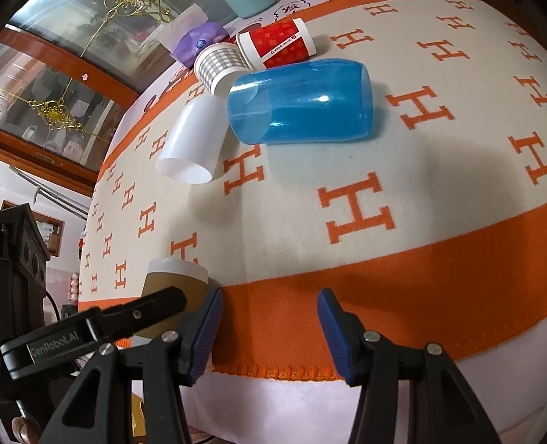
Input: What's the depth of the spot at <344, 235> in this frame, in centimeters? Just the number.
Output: 14.5
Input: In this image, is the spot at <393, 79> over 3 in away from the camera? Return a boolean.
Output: true
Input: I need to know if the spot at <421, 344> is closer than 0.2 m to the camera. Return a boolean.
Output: true
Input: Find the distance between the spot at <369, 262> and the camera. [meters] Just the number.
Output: 0.131
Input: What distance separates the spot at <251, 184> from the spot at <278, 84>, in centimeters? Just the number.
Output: 9.2
